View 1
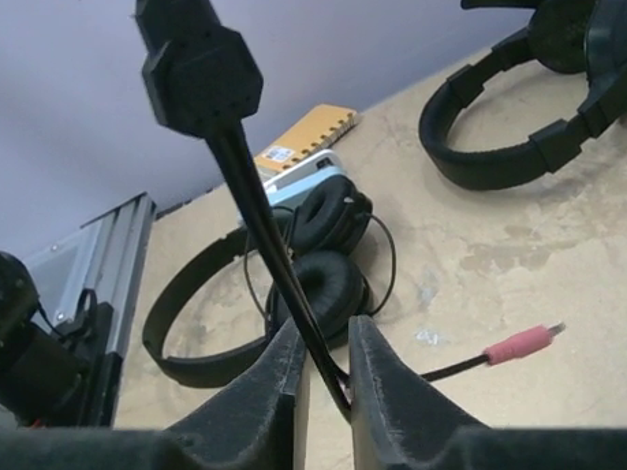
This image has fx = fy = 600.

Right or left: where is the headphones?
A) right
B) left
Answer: A
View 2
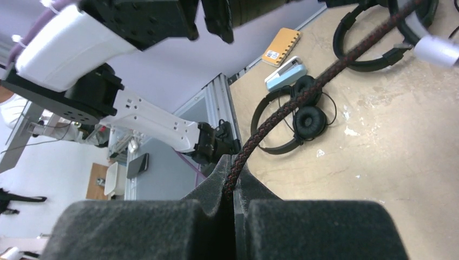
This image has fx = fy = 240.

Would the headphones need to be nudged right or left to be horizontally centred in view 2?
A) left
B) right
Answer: A
